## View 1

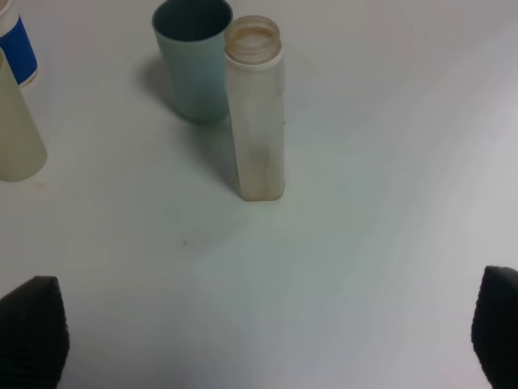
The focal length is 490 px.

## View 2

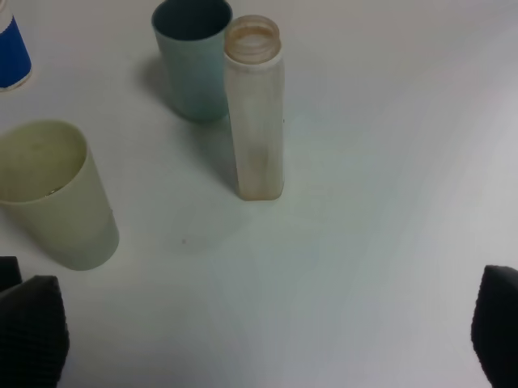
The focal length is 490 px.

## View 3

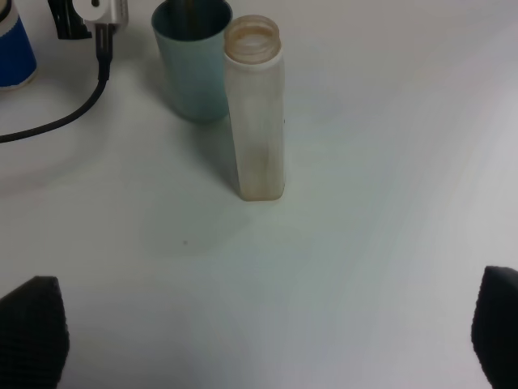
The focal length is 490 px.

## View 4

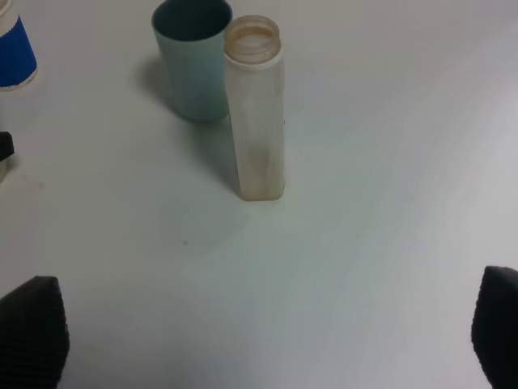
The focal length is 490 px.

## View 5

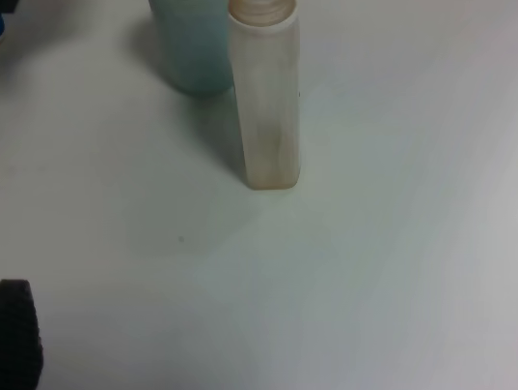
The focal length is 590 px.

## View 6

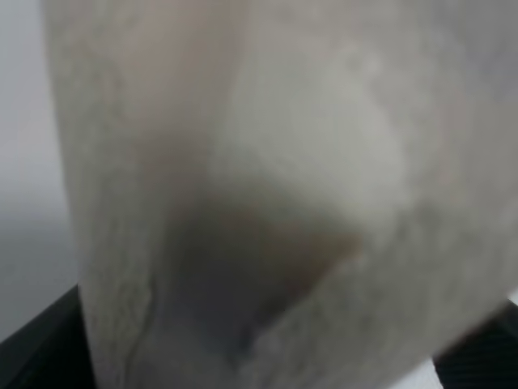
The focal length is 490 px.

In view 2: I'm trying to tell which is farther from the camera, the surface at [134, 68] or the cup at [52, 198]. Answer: the surface at [134, 68]
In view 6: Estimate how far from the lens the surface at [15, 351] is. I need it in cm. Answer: 8.3 cm
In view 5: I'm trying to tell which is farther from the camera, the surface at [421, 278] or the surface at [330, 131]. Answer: the surface at [330, 131]
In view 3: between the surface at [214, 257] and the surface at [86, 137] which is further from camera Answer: the surface at [86, 137]
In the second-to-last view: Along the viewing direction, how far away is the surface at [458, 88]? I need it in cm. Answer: 46.8 cm
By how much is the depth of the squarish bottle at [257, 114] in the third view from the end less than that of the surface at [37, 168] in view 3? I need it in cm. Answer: 10.0 cm
